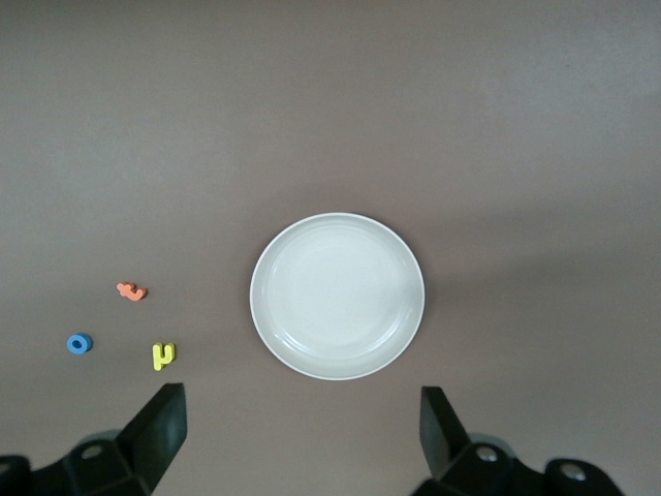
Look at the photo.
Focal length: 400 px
(1) Under 28 cm from the camera, pixel column 158, row 404? Answer in JSON.
Solution: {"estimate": true}
(2) How far does the camera sit from pixel column 364, row 216, in centimeters? Answer in JSON.
Solution: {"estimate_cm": 43.9}
(3) Looking at this photo, what's the depth of pixel column 437, row 431, in centimeters? Answer in JSON.
Solution: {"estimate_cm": 12.3}
(4) distance camera pixel column 297, row 378
[centimeters] Answer in JSON.
Solution: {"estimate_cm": 49.8}
(5) Can you tell if pixel column 444, row 443 is closer to the camera than pixel column 103, row 45? Answer in JSON.
Solution: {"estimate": true}
(6) How far from the camera would you say pixel column 546, row 202 is, in centimeters? Answer in JSON.
Solution: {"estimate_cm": 45.7}
